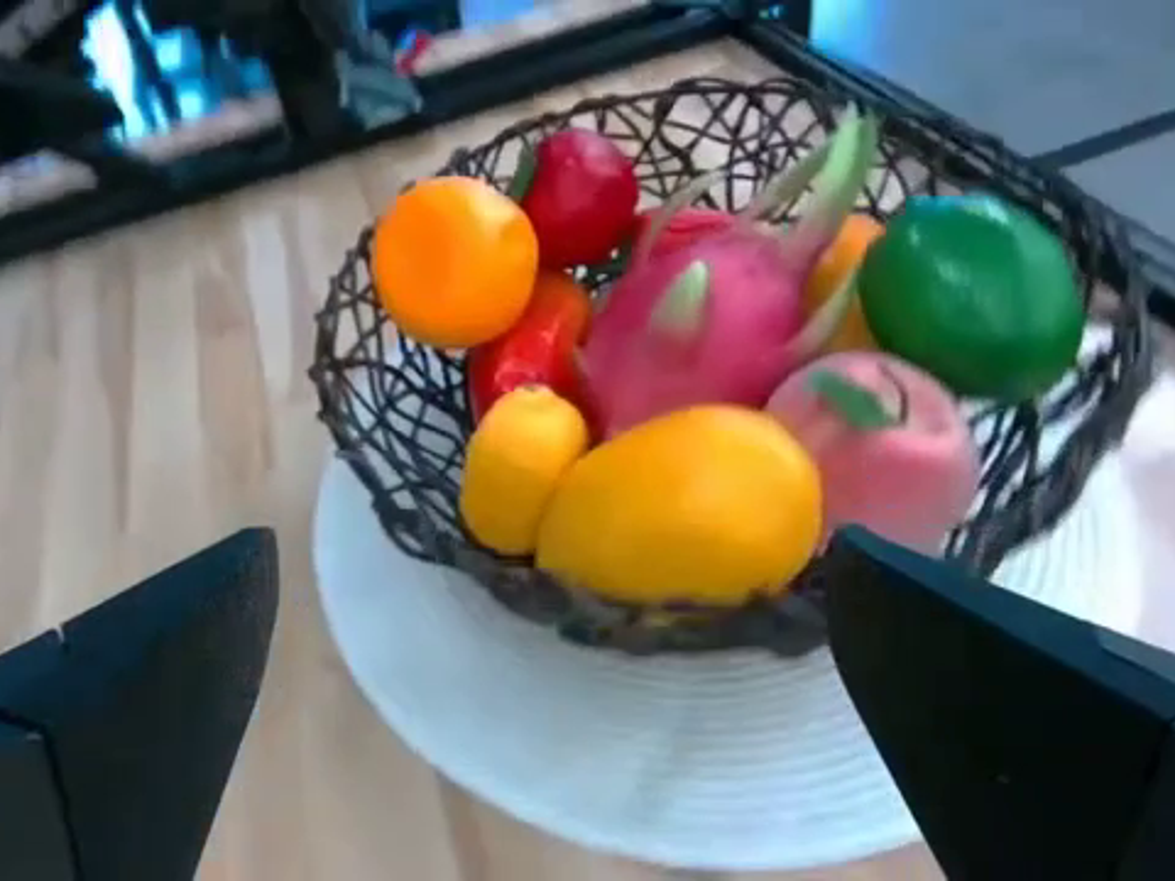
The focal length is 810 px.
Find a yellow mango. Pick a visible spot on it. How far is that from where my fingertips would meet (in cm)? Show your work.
Where the fingertips would meet: pixel (571, 581), depth ~ 10.9 cm
Yellow mango: pixel (681, 522), depth ~ 25.2 cm
Ahead = object depth - fingertip depth = 25.2 - 10.9 = 14.3 cm
Right of the fingertips ~ 4.9 cm
Down from the fingertips ~ 0.6 cm
Straight-line distance = sqrt(ahead**2 + right**2 + down**2) = sqrt(14.3**2 + 4.9**2 + 0.6**2) = 15.1 cm
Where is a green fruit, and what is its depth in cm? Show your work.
Location: (970, 297)
Edge pixels: (883, 237), (1075, 354)
Apparent size = sqrt((1075 - 883)**2 + (354 - 237)**2) = 225 px
Actual size ~ 7.7 cm
Depth = focal length * actual size / apparent size = 810 * 7.7 / 225 = 27.7 cm
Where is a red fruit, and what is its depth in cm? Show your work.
Location: (578, 192)
Edge pixels: (551, 135), (606, 258)
Apparent size = sqrt((606 - 551)**2 + (258 - 135)**2) = 135 px
Actual size ~ 6.1 cm
Depth = focal length * actual size / apparent size = 810 * 6.1 / 135 = 36.6 cm
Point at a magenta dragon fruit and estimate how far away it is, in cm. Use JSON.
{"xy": [703, 334], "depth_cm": 29.9}
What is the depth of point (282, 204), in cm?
62.0
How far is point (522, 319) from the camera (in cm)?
36.5
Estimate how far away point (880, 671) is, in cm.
9.9
